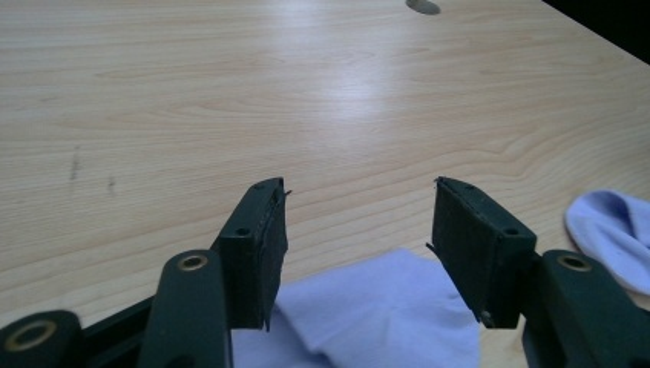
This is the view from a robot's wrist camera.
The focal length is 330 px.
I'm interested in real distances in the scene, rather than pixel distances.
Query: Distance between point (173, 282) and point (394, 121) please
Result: Approx. 24.7 cm.
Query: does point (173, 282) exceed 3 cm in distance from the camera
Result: Yes.
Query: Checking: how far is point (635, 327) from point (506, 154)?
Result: Approx. 25.5 cm.
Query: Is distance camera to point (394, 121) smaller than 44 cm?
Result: Yes.
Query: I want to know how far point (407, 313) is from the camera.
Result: Approx. 17.2 cm.
